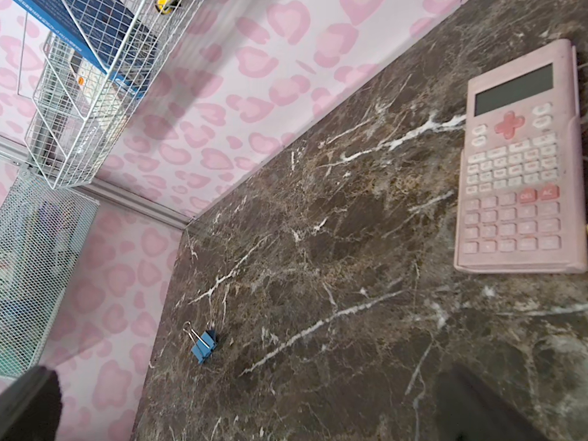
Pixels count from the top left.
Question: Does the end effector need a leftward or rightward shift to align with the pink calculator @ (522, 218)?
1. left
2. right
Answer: 2

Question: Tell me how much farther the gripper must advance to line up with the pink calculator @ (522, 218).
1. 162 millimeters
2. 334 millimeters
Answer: 1

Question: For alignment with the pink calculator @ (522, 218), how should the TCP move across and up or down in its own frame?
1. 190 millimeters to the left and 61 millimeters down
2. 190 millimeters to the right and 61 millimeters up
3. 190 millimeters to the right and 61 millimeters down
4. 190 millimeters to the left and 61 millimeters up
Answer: 3

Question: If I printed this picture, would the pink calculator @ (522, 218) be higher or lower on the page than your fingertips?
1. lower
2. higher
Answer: 2

